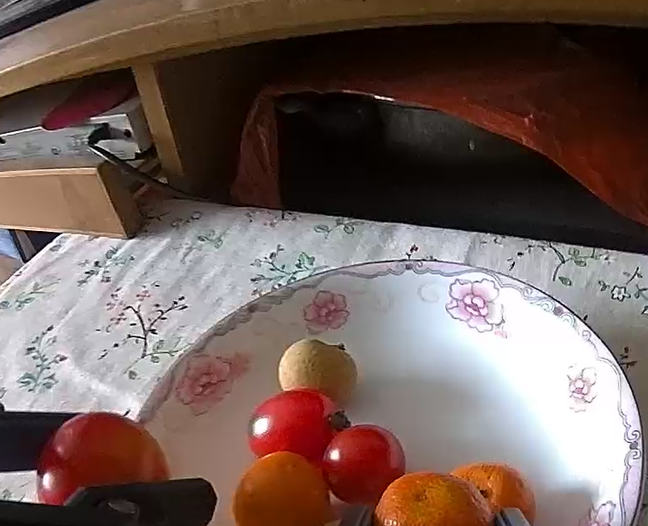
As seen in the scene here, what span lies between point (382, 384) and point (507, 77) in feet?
0.719

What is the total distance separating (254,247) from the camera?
1.200 feet

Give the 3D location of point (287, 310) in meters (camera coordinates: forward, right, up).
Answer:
(0.265, -0.016, -0.020)

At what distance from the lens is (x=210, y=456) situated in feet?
0.752

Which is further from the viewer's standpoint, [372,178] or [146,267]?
[372,178]

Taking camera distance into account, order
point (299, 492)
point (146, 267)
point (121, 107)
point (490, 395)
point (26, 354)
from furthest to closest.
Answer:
point (121, 107) → point (146, 267) → point (26, 354) → point (490, 395) → point (299, 492)

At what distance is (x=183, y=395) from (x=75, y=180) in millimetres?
221

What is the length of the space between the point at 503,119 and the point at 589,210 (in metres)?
0.079

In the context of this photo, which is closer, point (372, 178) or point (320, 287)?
point (320, 287)

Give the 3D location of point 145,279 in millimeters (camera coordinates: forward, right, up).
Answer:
(365, -108, -7)

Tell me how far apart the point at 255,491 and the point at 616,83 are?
33.5 cm

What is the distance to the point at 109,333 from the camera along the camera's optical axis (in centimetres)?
33.0

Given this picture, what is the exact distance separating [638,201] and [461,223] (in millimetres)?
111

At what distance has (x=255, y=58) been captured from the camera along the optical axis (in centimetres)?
44.8

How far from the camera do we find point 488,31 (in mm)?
401

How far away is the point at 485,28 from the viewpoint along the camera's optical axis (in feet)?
1.327

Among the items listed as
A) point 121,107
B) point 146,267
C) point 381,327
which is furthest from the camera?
point 121,107

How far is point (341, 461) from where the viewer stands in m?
0.194

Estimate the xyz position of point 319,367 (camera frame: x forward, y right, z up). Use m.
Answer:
(0.230, -0.002, -0.039)

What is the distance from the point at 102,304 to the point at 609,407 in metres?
0.283

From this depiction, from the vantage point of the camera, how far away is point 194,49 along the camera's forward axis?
34.4 cm

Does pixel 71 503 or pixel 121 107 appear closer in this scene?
pixel 71 503

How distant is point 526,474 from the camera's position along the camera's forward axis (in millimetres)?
196
